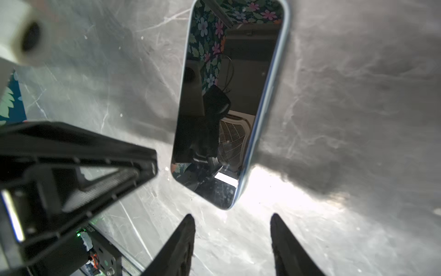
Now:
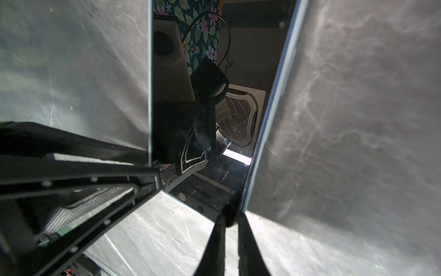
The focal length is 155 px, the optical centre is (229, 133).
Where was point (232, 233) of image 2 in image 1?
[238, 216]
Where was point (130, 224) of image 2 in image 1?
[154, 211]
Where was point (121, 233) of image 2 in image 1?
[146, 219]
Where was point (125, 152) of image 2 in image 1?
moved
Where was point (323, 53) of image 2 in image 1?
[300, 86]
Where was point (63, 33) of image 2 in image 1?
[125, 64]
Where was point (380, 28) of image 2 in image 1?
[333, 72]
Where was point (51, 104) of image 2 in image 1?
[105, 112]
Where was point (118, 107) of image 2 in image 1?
[158, 116]
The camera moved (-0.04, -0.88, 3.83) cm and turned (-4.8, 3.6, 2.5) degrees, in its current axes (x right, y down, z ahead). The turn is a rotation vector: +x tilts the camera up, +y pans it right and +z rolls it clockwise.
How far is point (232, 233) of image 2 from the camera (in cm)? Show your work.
In image 1: (238, 216)
Lens distortion: small, but non-square pixels can throw off triangulation
Depth: about 11.6 cm
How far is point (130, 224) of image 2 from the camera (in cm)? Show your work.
In image 1: (154, 211)
Lens distortion: small, but non-square pixels can throw off triangulation
Depth: about 17.0 cm
